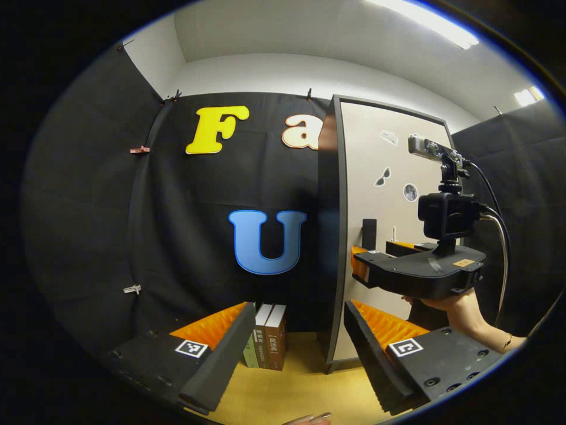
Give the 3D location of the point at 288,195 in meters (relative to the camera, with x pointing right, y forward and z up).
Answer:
(0.023, 0.864, 0.091)

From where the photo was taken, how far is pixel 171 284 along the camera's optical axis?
76.7 cm

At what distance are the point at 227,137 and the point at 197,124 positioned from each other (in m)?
0.232

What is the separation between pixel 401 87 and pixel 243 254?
1.957 m

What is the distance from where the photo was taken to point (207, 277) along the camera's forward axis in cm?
79.3

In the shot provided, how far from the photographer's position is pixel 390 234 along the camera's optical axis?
39.3 centimetres

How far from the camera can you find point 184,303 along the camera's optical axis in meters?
0.763

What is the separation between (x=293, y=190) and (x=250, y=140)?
1.176 feet

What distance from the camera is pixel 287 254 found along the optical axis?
32.86 inches

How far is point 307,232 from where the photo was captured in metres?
0.855

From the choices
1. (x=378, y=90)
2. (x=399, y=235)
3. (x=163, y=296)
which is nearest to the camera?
(x=399, y=235)

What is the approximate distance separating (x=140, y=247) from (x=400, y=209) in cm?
112.7

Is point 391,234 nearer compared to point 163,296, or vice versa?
point 391,234

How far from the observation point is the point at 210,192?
835 millimetres

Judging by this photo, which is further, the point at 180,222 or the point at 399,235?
the point at 180,222

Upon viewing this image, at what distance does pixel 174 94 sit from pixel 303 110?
2.983ft

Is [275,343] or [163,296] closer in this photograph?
[275,343]

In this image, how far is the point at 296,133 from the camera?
0.902 metres

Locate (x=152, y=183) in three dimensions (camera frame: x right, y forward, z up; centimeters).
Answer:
(-69.0, 81.7, 17.2)

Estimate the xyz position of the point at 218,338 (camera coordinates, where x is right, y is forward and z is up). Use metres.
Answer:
(-0.041, 0.086, -0.086)

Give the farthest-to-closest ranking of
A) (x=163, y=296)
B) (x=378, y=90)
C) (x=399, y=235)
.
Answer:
1. (x=378, y=90)
2. (x=163, y=296)
3. (x=399, y=235)

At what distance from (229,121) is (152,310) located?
124.2cm

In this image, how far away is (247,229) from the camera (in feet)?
2.731
